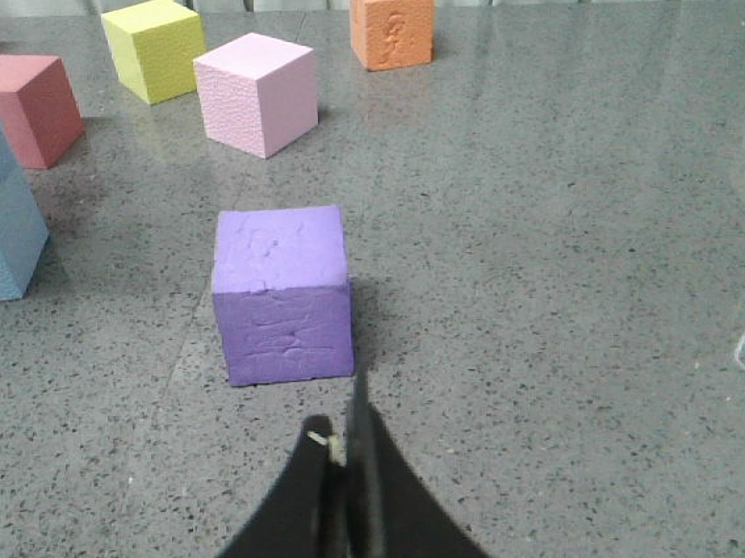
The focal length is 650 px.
### Someone meant to say 'the right one' of the textured purple cube at 279,286 and the yellow cube at 157,37, as the camera sees them, but said 'the left one' by mistake. Which did they intend, the textured purple cube at 279,286 or the yellow cube at 157,37?
The textured purple cube.

### If a wiper moved rightward across the whole photo, which would it pass later, the top block at 390,15 or the yellow cube at 157,37?
The top block.

### When a scanner sweeps this picture from top to bottom, does it reach the textured purple cube at 279,286 later than the yellow cube at 157,37?
Yes.

